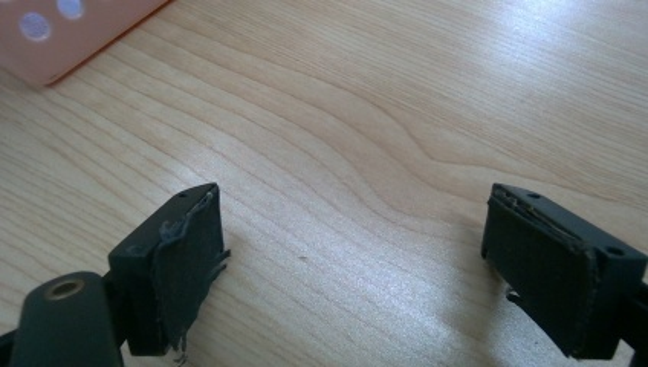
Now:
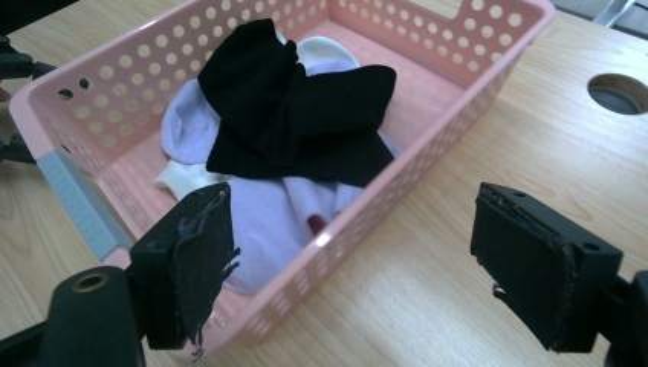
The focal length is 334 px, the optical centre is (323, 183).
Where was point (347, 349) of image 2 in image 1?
[184, 73]
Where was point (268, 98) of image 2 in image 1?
out of view
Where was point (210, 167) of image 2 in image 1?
out of view
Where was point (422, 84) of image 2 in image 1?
out of view
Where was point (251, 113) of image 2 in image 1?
out of view
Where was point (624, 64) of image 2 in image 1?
out of view
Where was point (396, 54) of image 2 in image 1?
out of view
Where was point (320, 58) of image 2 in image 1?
out of view
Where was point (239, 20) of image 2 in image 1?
out of view
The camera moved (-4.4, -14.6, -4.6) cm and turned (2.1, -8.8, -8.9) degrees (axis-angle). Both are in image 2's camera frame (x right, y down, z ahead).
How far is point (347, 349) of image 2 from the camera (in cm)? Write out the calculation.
In image 1: (184, 73)
Lens distortion: small
Without the rotation = (184, 73) rotated by (-2.1, 8.8, 8.9) degrees = (258, 76)
Shift in y = 76 − 349 = -273 px
Pixels from centre = 76 − 183 = -107 px
Depth = (focal length × move down − pixels from centre × move ahead) / shift = (334 × (-14.6) − (-107) × (-4.6)) / (-273) = (-4876.4 − 492.2) / (-273) = -5368.6 / (-273) = 19.7 cm
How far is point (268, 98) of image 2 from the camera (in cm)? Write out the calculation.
In image 1: out of view, so can't triangulate
Estimated depth ≈ 25.1 cm
